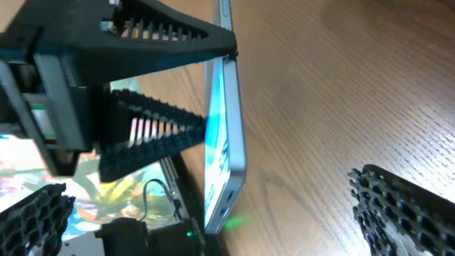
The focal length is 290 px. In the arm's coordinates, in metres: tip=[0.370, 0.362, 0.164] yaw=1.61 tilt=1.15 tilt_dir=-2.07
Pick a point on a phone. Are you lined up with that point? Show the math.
Phone: at (225, 155)
Where the gripper would land if lowered straight down: (454, 158)
Error right in the image ≈ -0.012 m
Error up in the image ≈ 0.011 m
Image right, in the arm's axes = (cos(yaw), sin(yaw)) = (cos(1.61), sin(1.61)) = (-0.039, 0.999)
Image up, in the arm's axes = (-sin(yaw), cos(yaw)) = (-0.999, -0.039)
Move = error right × image right + error up × image up = -0.012 × (-0.039, 0.999) + 0.011 × (-0.999, -0.039) = (-0.011, -0.012) m
Target = tip + move = (0.370, 0.362) + (-0.011, -0.012) = (0.359, 0.350) m
Distance to move = √((-0.011)² + (-0.012)²) = 0.016 m
Lined up (within 0.02 m)? 0.016 < 0.02, so yes
